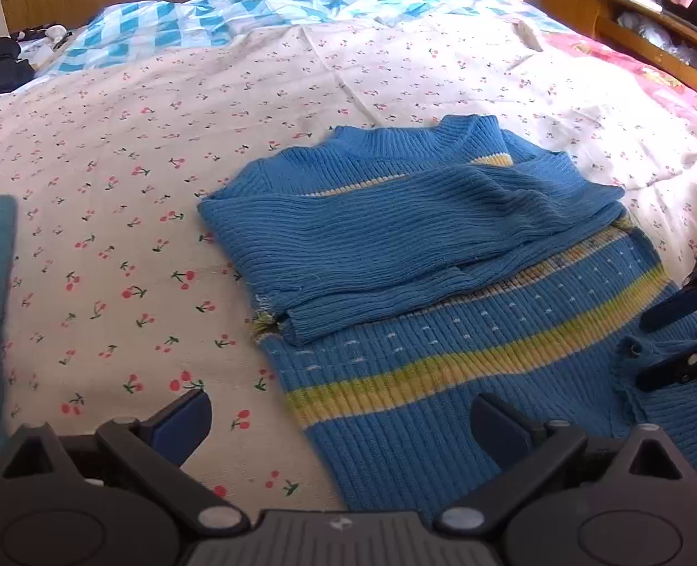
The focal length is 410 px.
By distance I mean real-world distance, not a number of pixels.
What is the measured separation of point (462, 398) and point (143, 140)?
0.39 m

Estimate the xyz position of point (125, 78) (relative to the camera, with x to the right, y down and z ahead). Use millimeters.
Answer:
(-349, -326, 525)

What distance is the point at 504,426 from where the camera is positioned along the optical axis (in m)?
0.11

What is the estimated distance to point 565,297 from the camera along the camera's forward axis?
26.5 centimetres

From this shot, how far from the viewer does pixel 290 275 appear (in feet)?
0.83

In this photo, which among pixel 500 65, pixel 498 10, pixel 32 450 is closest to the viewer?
pixel 32 450

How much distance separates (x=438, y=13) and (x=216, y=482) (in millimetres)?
925

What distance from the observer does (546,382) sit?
22.3cm

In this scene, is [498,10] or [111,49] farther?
[498,10]

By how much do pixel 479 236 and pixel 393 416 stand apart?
0.479 ft

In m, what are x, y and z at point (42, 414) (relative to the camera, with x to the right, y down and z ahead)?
(-0.189, 0.079, 0.195)

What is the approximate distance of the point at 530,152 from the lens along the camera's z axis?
1.276ft

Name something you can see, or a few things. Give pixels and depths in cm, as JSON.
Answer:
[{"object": "blue checked quilt", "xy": [227, 20], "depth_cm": 75.5}, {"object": "blue knit sweater", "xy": [448, 275], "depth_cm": 26.6}, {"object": "cherry-print sheet", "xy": [116, 192], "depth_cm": 32.9}]

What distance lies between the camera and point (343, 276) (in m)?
0.26

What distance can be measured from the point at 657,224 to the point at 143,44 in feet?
2.99

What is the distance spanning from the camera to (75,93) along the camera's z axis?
49.6 centimetres

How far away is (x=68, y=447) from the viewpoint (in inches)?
2.98

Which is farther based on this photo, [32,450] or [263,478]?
[263,478]
